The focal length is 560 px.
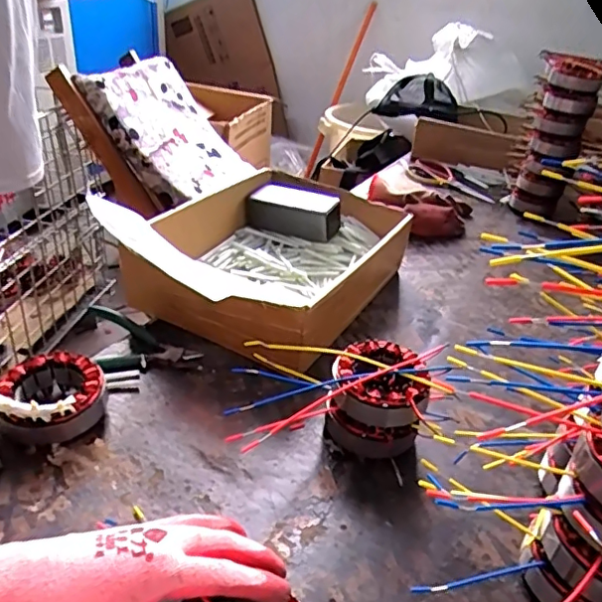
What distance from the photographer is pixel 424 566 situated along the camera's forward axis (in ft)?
1.367

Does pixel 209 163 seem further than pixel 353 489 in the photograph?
Yes

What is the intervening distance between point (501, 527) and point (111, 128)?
109.3cm

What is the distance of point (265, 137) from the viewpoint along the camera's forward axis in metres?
1.827

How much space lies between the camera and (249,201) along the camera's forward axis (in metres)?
0.799

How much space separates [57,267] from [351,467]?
107.3cm

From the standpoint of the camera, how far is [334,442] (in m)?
0.516

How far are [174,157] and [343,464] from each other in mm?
952

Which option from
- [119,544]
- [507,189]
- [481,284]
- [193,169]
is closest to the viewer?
[119,544]

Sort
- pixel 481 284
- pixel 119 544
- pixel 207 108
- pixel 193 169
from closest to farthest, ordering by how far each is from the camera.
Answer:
1. pixel 119 544
2. pixel 481 284
3. pixel 193 169
4. pixel 207 108

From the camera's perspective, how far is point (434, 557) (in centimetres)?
42.4

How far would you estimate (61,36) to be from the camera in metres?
1.787

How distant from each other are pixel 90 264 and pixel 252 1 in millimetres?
1196

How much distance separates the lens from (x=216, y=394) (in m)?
0.559

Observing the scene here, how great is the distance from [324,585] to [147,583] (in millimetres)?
140

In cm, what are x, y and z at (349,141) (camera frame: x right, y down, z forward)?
(13.7, -45.2, 157.3)

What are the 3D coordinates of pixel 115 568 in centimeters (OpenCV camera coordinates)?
(-10.2, 14.8, 31.5)

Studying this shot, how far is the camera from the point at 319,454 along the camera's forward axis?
50.7cm

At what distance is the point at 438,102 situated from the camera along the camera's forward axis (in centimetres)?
128.6

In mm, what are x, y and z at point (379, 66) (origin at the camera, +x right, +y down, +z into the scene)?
(231, -686, 1615)

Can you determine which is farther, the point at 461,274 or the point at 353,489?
the point at 461,274

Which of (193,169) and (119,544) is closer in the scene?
(119,544)

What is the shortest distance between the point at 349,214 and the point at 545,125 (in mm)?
438
